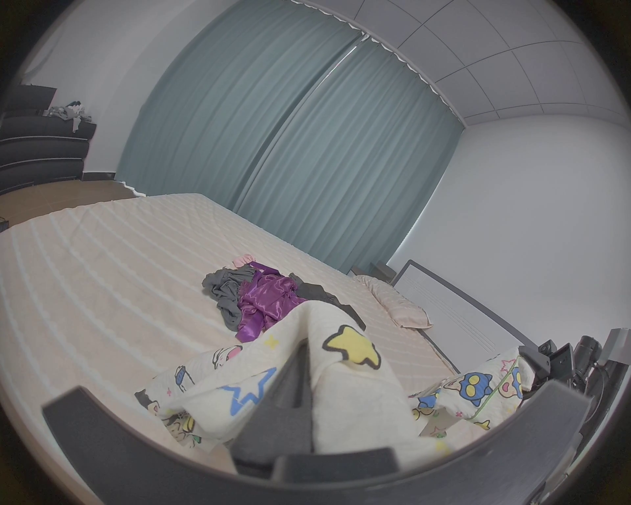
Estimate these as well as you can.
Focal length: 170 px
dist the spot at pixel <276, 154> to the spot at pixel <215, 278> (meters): 1.38
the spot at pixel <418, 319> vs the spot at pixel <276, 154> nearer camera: spot at pixel <418, 319>
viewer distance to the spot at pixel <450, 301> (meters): 1.06
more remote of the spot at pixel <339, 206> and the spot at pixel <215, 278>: spot at pixel <339, 206>
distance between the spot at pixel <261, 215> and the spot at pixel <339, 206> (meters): 0.77
